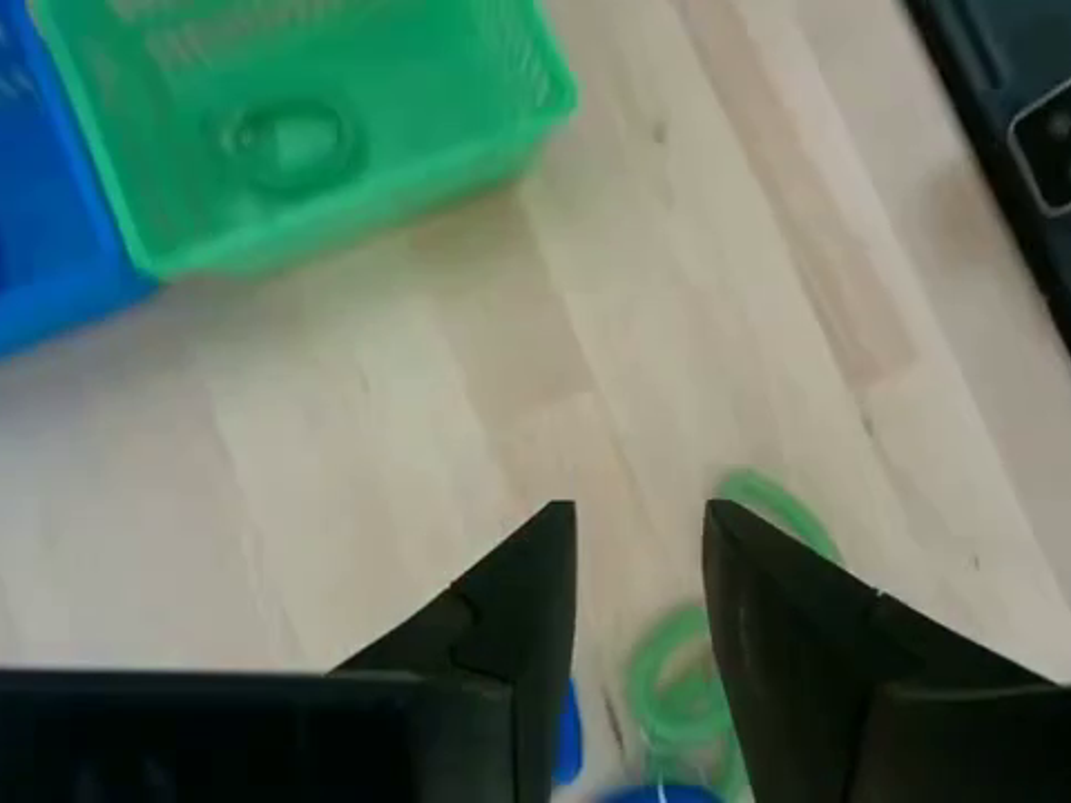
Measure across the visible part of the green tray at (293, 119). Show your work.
Actual size: about 14.4 cm
Edges: (88, 140), (541, 140)
Size in the image = 541 - 88 = 453 px
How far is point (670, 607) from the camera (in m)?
0.280
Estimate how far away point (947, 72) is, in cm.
31.1
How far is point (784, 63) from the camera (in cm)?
30.5
